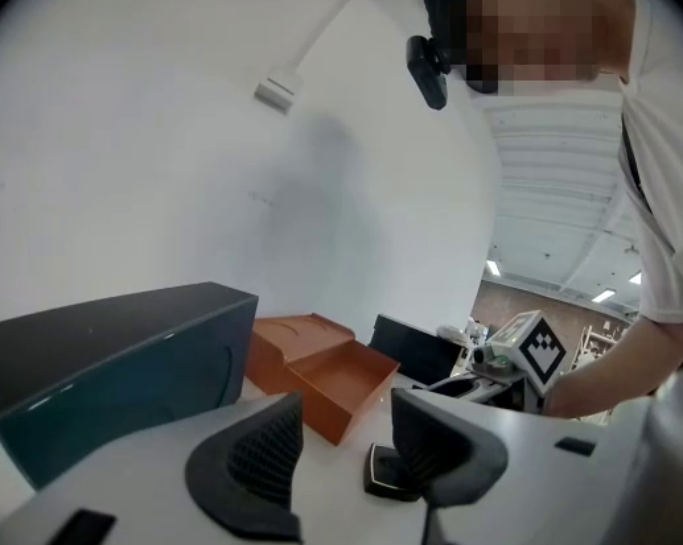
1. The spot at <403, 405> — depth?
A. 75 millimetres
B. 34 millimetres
A
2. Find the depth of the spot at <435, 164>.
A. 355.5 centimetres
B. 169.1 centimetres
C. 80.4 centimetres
C
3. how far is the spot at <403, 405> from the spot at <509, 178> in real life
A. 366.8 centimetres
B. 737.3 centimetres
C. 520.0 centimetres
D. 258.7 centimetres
D
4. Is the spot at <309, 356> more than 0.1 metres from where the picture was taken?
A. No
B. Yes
B
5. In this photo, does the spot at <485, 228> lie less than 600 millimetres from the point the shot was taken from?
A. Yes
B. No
B
